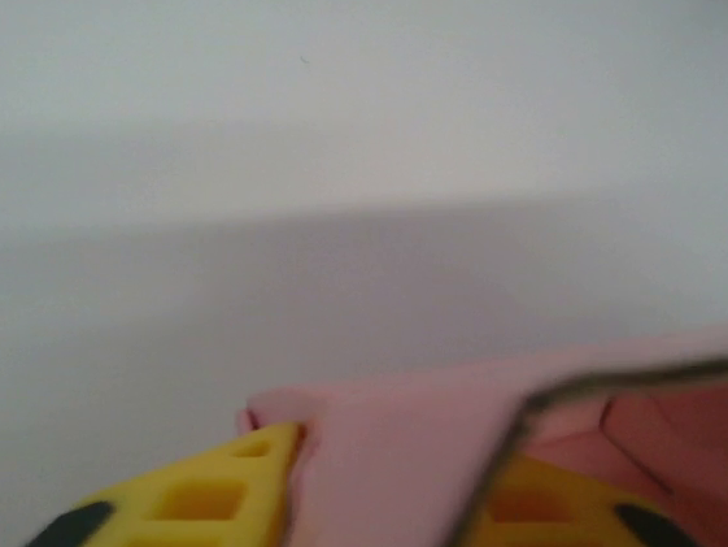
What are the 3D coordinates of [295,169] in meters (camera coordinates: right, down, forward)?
(-0.033, -0.050, 0.243)

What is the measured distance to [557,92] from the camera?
35.0cm

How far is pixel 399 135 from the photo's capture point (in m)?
0.278

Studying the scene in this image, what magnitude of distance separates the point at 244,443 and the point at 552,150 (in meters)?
0.288

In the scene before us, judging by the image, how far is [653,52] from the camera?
43.1 centimetres

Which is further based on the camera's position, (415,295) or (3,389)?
(415,295)

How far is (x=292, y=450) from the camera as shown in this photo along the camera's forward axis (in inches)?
3.19

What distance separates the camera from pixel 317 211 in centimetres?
23.4

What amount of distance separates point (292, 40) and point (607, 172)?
21.0 centimetres

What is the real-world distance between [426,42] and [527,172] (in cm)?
11.5

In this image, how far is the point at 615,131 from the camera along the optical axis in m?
0.346

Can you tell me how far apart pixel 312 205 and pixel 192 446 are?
115 mm

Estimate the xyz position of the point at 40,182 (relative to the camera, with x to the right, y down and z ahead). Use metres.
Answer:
(-0.129, -0.036, 0.200)

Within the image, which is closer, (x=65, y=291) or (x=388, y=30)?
(x=65, y=291)

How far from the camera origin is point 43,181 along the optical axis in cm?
20.1

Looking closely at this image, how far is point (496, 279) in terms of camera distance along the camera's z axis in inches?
9.64

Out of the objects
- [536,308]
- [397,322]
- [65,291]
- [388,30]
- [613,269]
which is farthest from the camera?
[388,30]
